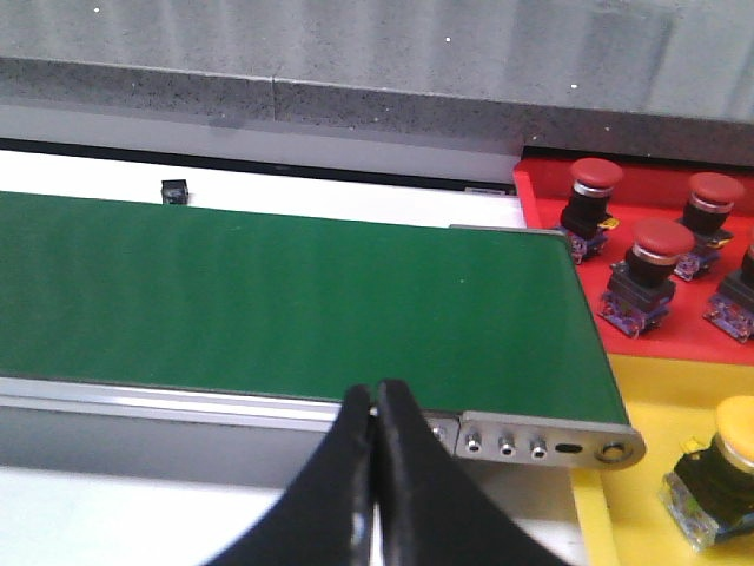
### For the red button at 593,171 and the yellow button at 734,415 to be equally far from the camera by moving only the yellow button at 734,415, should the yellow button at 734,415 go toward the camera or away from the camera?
away from the camera

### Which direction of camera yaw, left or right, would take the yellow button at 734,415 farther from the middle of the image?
left

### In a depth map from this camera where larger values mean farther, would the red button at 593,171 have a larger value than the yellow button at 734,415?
yes

